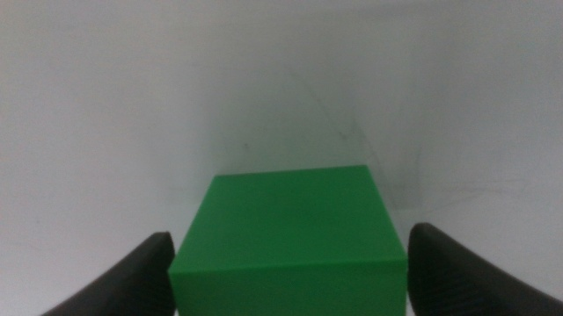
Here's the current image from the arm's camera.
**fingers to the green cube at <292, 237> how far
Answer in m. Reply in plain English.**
Straight-line range from the fingertips to the green cube at <292, 237>: 0.020 m.

